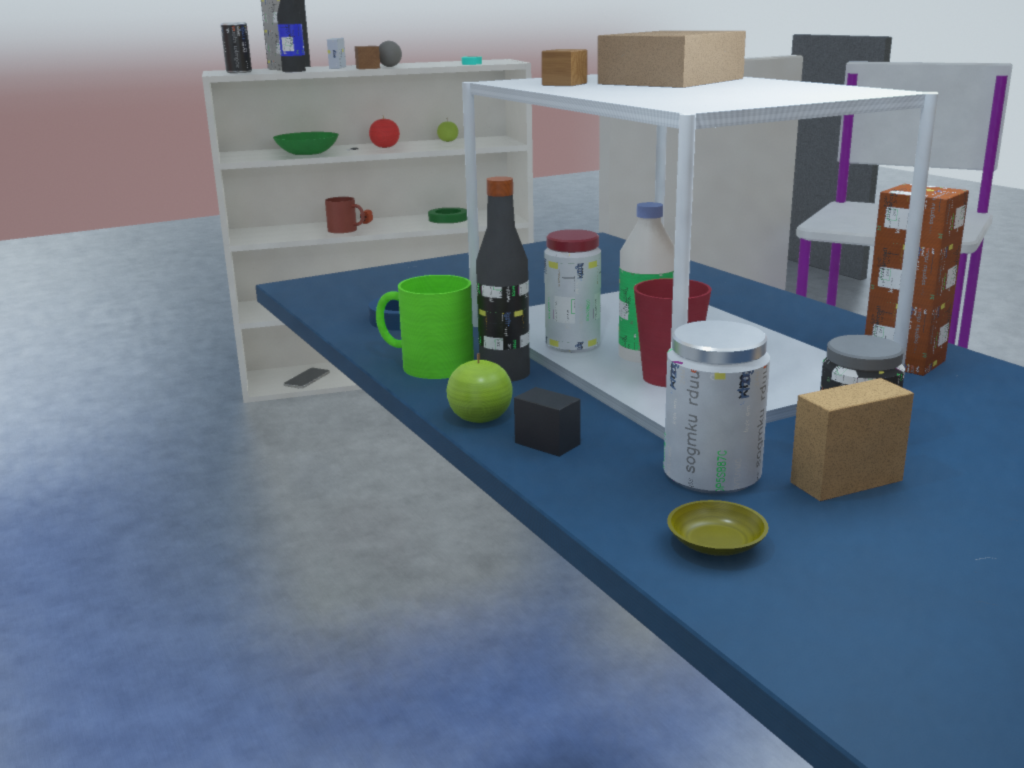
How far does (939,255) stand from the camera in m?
1.11

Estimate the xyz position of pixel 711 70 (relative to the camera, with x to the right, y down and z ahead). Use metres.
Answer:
(0.229, -0.360, 1.159)

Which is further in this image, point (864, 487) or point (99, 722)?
point (99, 722)

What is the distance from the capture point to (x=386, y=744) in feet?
4.95

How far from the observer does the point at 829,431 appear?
86.1cm

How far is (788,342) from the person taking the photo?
1.24 metres

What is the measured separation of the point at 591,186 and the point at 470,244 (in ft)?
15.27

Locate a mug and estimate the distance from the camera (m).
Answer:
[432, 324], 1.167 m

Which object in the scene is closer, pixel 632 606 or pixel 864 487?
pixel 632 606

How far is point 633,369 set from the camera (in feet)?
3.83

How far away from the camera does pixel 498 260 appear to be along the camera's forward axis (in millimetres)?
1127

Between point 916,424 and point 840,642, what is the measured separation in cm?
41.5

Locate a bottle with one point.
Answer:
[503, 285]

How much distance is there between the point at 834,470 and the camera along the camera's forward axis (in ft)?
2.88

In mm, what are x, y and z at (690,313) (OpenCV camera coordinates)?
(190, -75, 1072)

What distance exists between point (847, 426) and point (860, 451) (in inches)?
1.28

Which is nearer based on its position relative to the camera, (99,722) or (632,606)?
(632,606)

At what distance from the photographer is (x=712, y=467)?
0.89 m

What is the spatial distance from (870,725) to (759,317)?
83.7 cm
